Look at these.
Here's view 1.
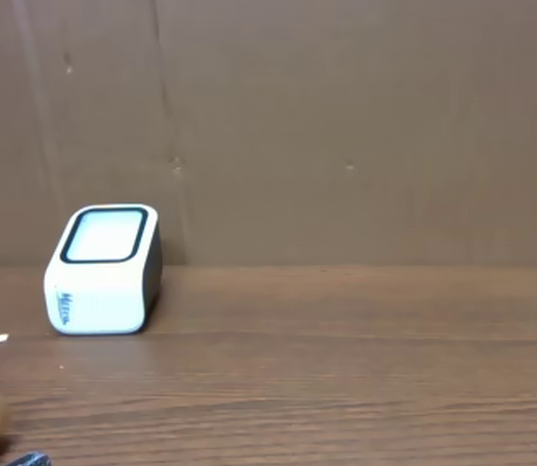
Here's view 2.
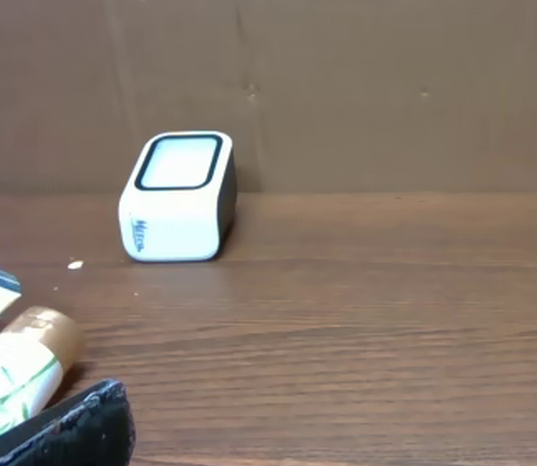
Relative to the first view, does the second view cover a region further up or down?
down

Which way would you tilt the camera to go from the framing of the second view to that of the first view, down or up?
up

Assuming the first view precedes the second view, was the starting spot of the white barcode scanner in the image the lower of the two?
yes

